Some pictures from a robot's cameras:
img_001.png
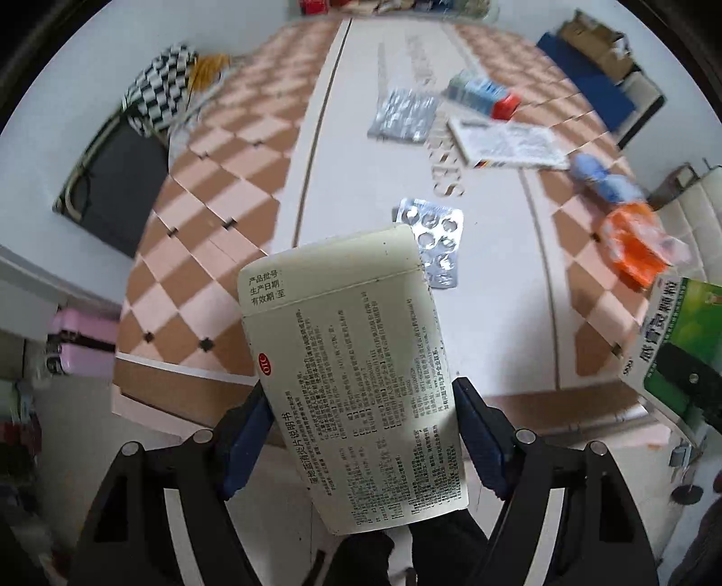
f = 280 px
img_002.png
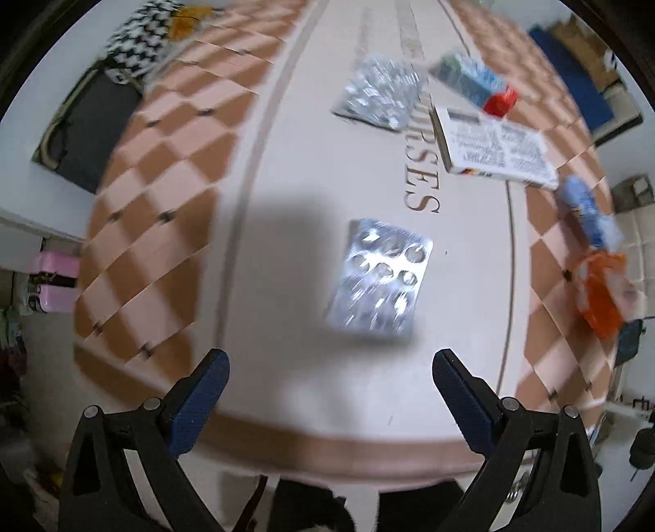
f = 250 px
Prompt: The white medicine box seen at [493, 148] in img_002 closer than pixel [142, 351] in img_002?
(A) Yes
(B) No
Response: (B) No

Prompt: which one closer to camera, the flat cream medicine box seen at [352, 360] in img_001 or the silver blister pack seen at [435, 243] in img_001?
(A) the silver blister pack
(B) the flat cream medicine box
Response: (B) the flat cream medicine box

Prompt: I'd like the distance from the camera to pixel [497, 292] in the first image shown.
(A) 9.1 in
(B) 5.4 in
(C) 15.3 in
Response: (A) 9.1 in

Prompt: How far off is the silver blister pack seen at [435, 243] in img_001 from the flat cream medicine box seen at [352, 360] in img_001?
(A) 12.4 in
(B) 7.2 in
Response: (B) 7.2 in

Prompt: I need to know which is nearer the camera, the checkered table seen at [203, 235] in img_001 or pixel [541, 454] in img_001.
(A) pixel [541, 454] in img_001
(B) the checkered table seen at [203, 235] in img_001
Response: (A) pixel [541, 454] in img_001

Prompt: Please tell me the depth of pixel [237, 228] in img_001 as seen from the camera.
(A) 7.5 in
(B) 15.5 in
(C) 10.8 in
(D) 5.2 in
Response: (C) 10.8 in

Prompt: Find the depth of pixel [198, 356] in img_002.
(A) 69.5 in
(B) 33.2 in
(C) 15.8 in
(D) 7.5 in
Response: (D) 7.5 in

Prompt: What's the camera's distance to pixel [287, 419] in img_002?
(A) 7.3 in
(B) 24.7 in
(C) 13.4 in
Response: (A) 7.3 in

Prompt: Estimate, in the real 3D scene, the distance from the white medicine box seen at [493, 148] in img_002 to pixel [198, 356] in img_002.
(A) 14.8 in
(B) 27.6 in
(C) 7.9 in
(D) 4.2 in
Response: (A) 14.8 in

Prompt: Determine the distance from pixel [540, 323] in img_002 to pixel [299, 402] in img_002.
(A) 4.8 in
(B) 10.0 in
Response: (B) 10.0 in

